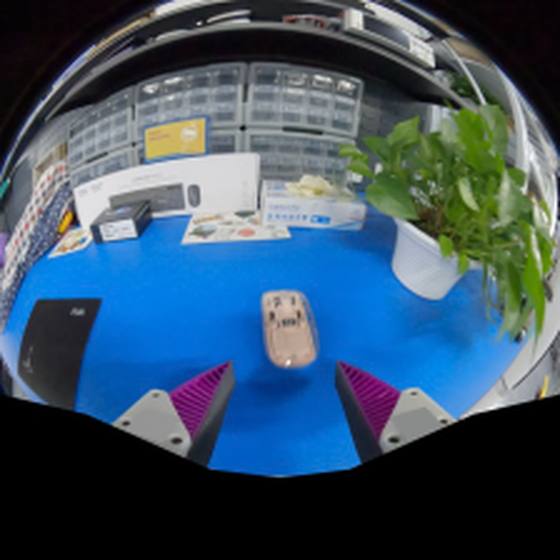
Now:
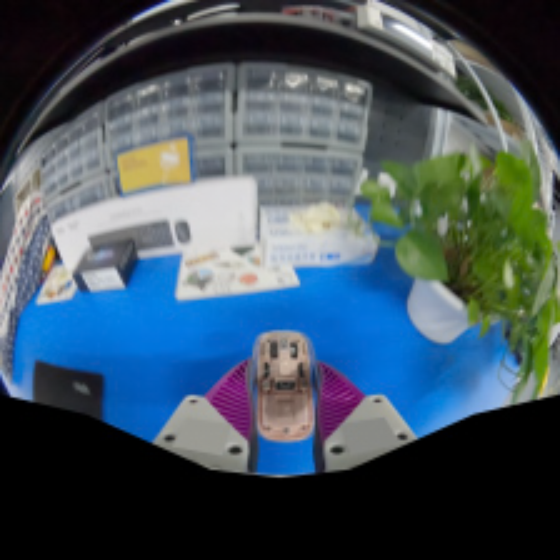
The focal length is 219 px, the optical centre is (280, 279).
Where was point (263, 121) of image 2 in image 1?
[269, 109]
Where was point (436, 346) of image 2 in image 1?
[423, 301]
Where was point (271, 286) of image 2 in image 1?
[265, 237]
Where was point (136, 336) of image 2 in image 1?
[141, 269]
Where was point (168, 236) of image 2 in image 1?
[181, 198]
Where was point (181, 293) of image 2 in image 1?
[186, 240]
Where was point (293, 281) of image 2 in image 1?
[286, 235]
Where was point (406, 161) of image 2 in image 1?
hidden
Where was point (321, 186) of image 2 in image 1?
[317, 165]
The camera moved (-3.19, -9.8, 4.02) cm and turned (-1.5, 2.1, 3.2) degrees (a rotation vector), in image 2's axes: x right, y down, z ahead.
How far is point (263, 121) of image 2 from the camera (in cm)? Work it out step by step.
Match in image 1: (269, 109)
Lens distortion: too large to triangulate
Estimated depth ~ 33.9 cm
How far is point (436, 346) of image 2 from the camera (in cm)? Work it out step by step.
Match in image 1: (423, 301)
Lens distortion: too large to triangulate
Estimated depth ~ 27.8 cm
